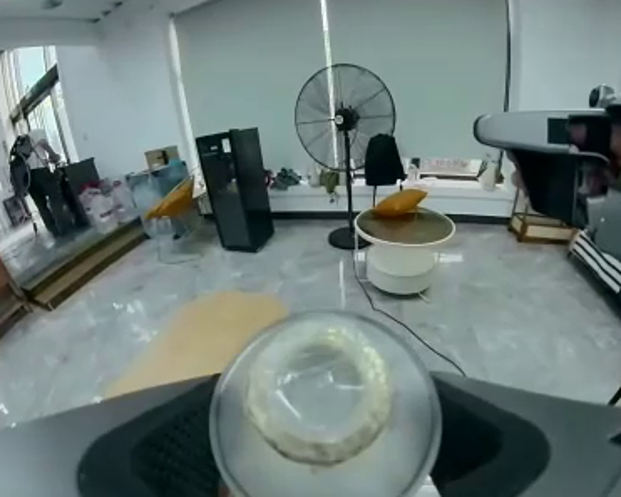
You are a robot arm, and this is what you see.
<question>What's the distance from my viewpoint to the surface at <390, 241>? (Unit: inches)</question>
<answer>53.0 in</answer>
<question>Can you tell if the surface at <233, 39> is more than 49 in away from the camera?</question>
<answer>yes</answer>
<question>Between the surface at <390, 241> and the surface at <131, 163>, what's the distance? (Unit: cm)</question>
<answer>373.0 cm</answer>
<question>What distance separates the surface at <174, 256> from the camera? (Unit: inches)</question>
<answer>97.3 in</answer>
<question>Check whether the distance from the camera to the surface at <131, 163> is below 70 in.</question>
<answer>no</answer>
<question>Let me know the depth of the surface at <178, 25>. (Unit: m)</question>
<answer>2.271 m</answer>
